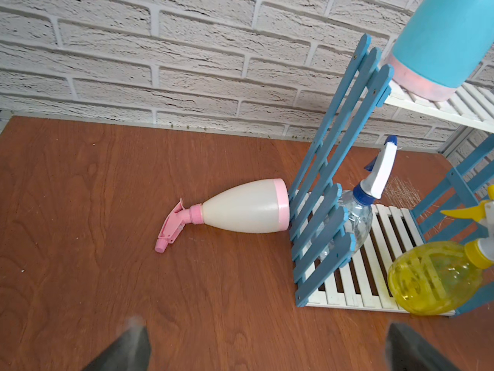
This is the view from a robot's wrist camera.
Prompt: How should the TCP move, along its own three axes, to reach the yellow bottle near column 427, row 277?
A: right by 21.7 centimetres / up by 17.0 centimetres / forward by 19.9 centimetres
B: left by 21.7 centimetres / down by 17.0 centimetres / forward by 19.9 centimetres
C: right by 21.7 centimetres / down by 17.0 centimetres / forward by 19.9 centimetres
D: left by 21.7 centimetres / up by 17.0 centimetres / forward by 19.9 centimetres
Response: C

